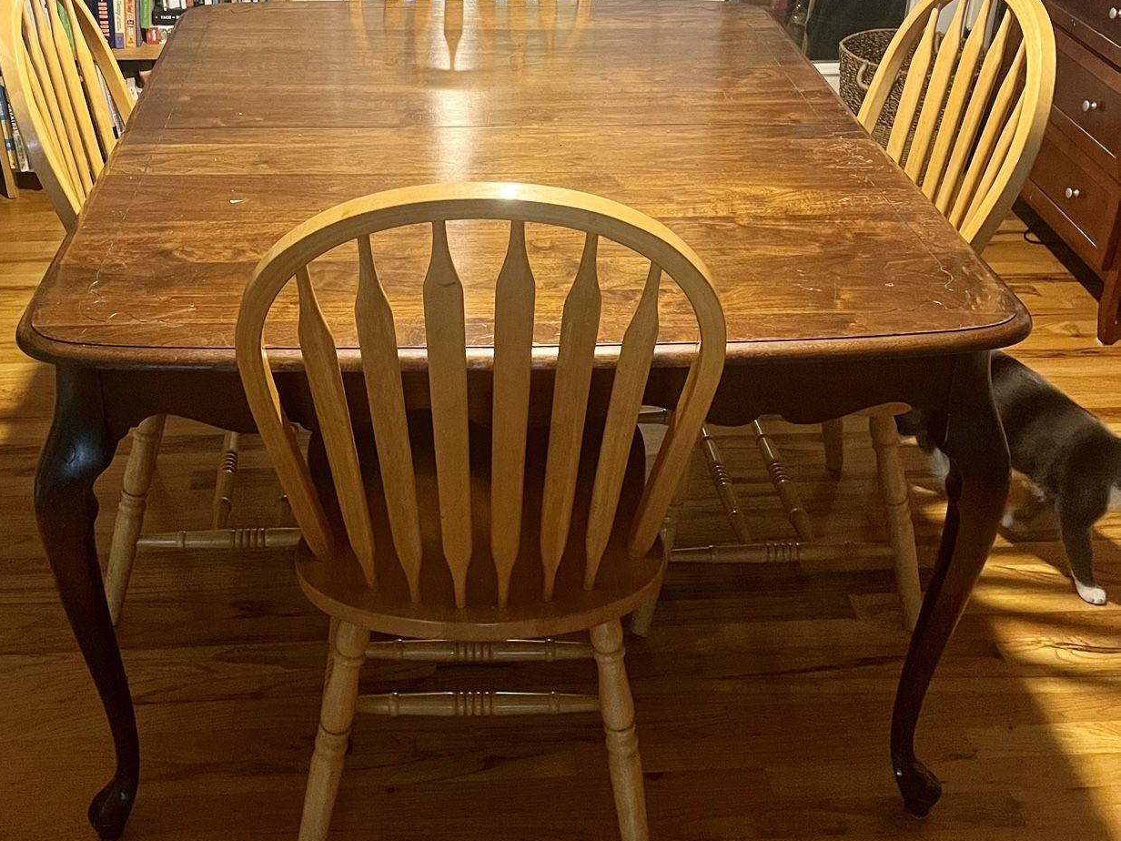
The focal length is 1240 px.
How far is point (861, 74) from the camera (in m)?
3.242
